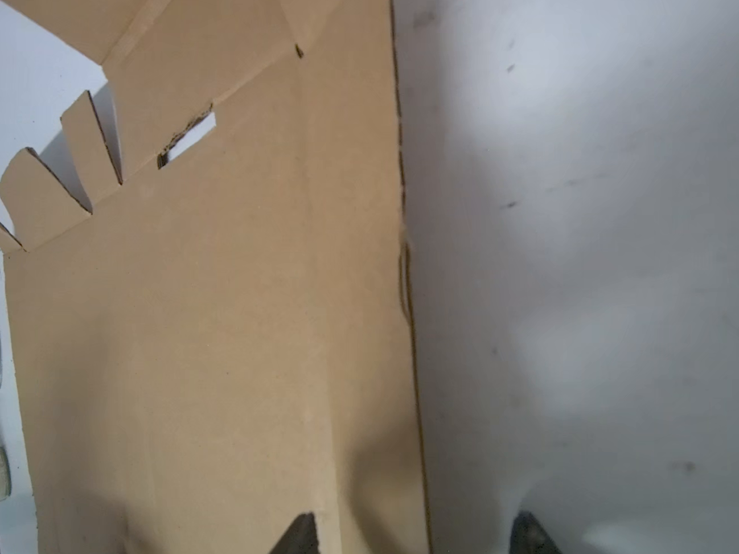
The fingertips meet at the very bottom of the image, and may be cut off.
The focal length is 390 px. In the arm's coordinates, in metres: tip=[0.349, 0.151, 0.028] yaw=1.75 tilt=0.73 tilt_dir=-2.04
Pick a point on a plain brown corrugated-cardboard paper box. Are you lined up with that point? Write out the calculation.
Plain brown corrugated-cardboard paper box: pixel (210, 328)
Going straight down, the gripper lands at: (445, 503)
Gap right in the picture ≈ -0.096 m
Gap up in the picture ≈ 0.043 m
Picture right, in the arm's axes = (cos(yaw), sin(yaw)) = (cos(1.75), sin(1.75)) = (-0.178, 0.984)
Picture up, in the arm's axes = (-sin(yaw), cos(yaw)) = (-0.984, -0.178)
Move = gap right · picture right + gap up · picture up = -0.096 · (-0.178, 0.984) + 0.043 · (-0.984, -0.178) = (-0.025, -0.102) m
Target = tip + move = (0.349, 0.151) + (-0.025, -0.102) = (0.324, 0.049) m
Distance to move = √((-0.025)² + (-0.102)²) = 0.105 m
Lined up (within 0.02 m)? 0.105 ≥ 0.02, so no
